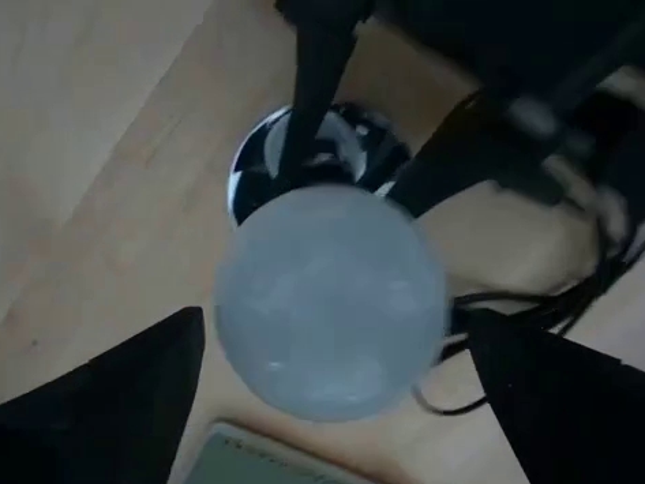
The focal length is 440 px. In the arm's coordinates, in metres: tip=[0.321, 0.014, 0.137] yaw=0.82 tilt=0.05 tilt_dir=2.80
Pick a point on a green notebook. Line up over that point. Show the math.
Green notebook: pixel (246, 462)
Spot straight below the gripper: (335, 317)
Offset right in the image ≈ -0.043 m
Offset up in the image ≈ -0.170 m
Image right, in the arm's axes = (cos(yaw), sin(yaw)) = (cos(0.82), sin(0.82)) = (0.682, 0.731)
Image up, in the arm's axes = (-sin(yaw), cos(yaw)) = (-0.731, 0.682)
Move = offset right · image right + offset up · image up = -0.043 · (0.682, 0.731) + (-0.170) · (-0.731, 0.682) = (0.095, -0.147) m
New position = tip + move = (0.321, 0.014) + (0.095, -0.147) = (0.416, -0.133) m
Distance to move = √(0.095² + (-0.147)²) = 0.175 m
Lined up before the move (within 0.02 m)? 0.175 ≥ 0.02, so no
